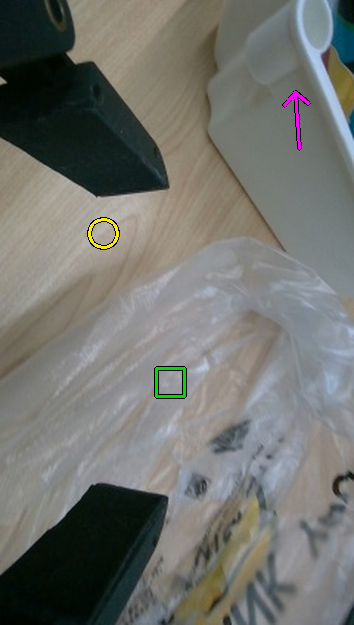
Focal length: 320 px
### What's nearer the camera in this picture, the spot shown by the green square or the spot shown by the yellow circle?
the spot shown by the yellow circle

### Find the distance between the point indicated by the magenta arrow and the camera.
approx. 4.9 in

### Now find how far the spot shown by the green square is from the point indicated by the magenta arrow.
approx. 6.1 in

